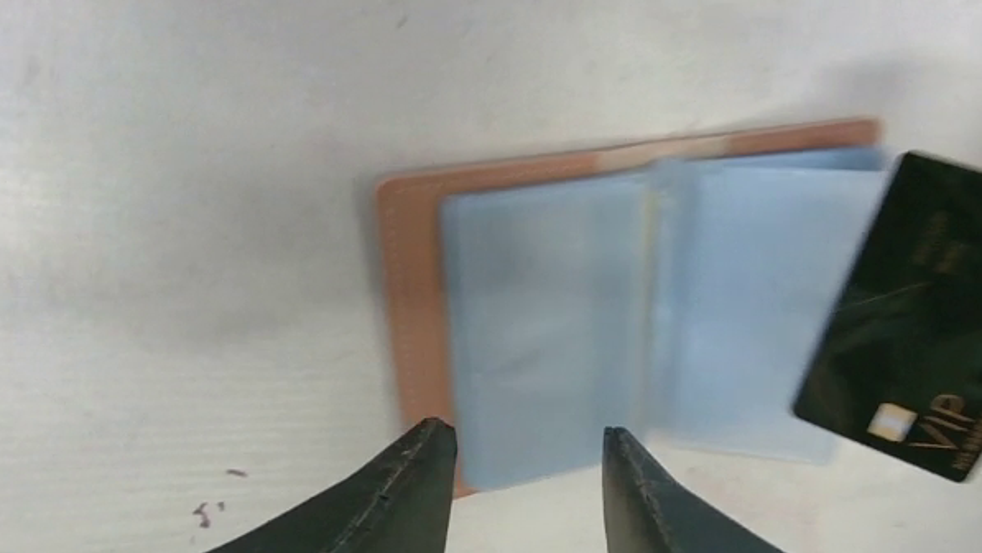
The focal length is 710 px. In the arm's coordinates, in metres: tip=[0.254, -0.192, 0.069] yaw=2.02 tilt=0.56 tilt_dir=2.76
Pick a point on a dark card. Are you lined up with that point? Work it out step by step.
Dark card: pixel (981, 257)
Where the gripper would land: (441, 322)
Gap right in the image ≈ 0.127 m
Gap up in the image ≈ 0.021 m
Image right, in the arm's axes = (cos(yaw), sin(yaw)) = (cos(2.02), sin(2.02)) = (-0.434, 0.901)
Image up, in the arm's axes = (-sin(yaw), cos(yaw)) = (-0.901, -0.434)
Move = gap right × image right + gap up × image up = 0.127 × (-0.434, 0.901) + 0.021 × (-0.901, -0.434) = (-0.074, 0.105) m
Goal = tip + move = (0.254, -0.192) + (-0.074, 0.105) = (0.180, -0.087) m
Distance to move = √((-0.074)² + 0.105²) = 0.128 m
Lined up (within 0.02 m)? 0.128 ≥ 0.02, so no
